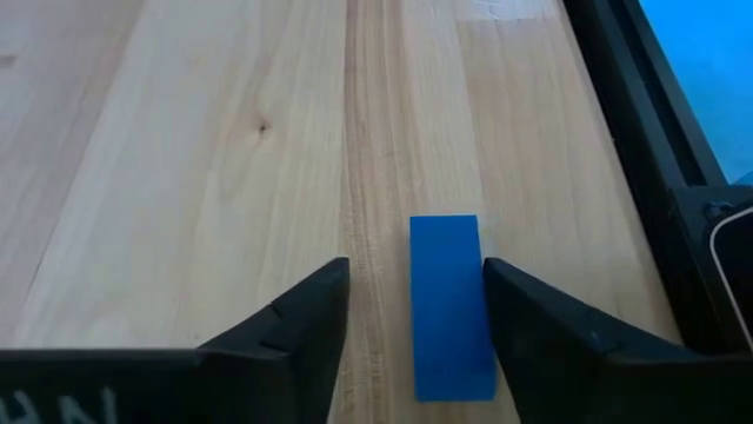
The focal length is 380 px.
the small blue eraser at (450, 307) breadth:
2 cm
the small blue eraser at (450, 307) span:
5 cm
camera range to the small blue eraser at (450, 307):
10 cm
